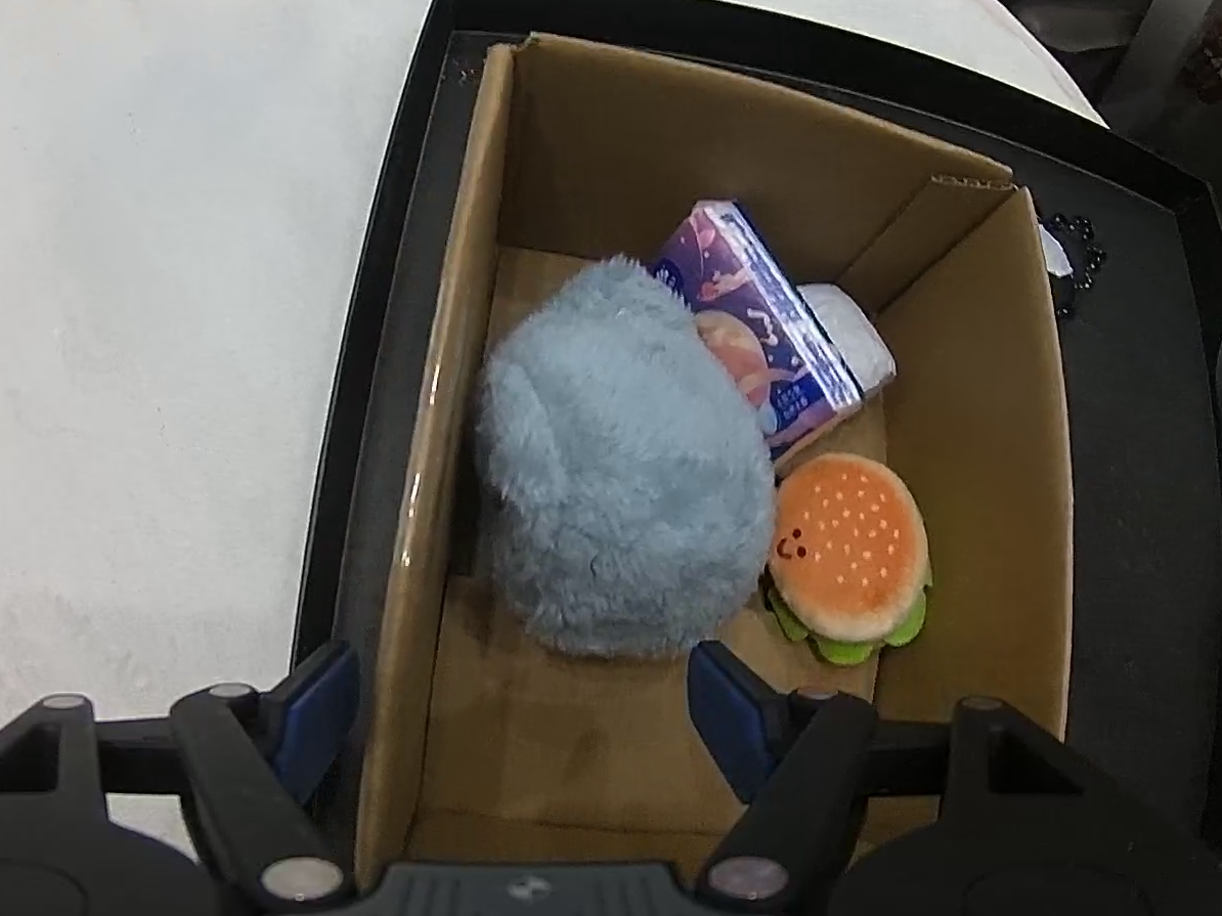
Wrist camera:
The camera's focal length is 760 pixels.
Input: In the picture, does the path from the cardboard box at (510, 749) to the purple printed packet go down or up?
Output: up
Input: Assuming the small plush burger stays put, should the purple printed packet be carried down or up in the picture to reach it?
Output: down
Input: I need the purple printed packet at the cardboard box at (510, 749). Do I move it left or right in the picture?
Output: left
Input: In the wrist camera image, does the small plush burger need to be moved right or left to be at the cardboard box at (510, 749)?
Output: left
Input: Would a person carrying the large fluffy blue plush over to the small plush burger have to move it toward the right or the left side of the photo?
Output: right
